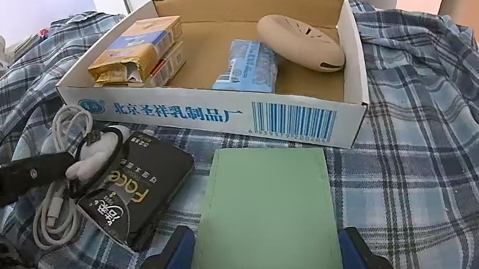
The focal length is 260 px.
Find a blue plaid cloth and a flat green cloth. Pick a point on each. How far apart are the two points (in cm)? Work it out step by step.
Blue plaid cloth: at (436, 142), depth ≈ 16.6 cm
Flat green cloth: at (269, 215), depth ≈ 13.3 cm
Gap in the image plane ≈ 13.3 cm
Depth gap = 16.6 - 13.3 = 3.3 cm
Distance = √(gap in the image plane² + depth gap²) = √(13.3² + 3.3²) = 13.7 cm
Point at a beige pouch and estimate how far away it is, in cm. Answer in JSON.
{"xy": [301, 42], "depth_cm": 18.3}
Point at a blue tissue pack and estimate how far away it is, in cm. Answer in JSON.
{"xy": [250, 67], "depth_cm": 17.6}
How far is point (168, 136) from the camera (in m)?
0.179
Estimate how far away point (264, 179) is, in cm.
14.7
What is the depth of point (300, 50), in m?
0.182
